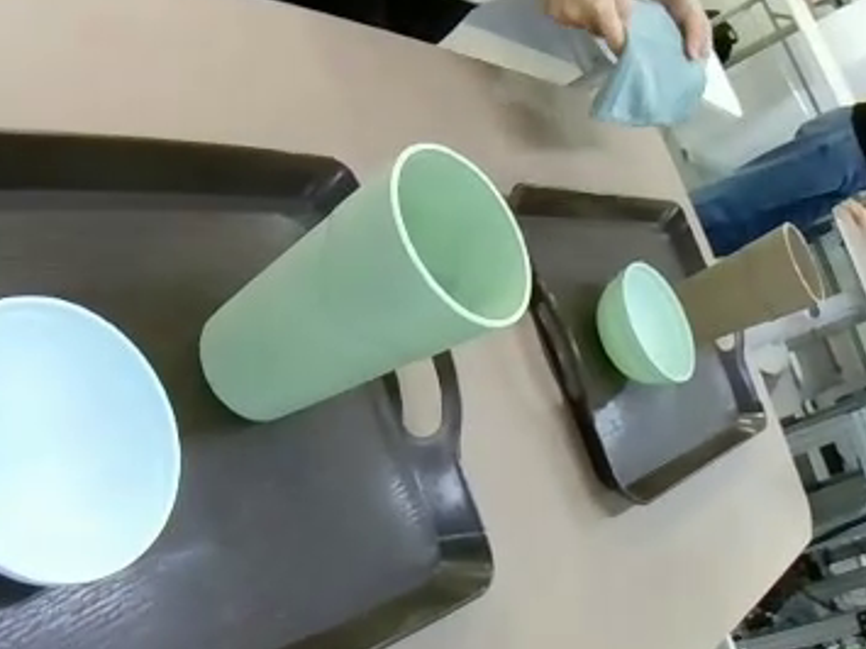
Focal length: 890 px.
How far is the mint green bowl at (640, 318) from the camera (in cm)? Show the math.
Real size: about 10.6 cm
Opposite edges: (618, 276), (670, 381)
Size in the image = sqrt((670 - 618)^2 + (381 - 276)^2) = 117 px
Depth = focal length * real size / size in the image = 890 * 10.6 / 117 = 80.6 cm
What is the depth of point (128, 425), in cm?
35.0
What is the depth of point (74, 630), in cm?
34.1
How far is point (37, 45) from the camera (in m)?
0.422
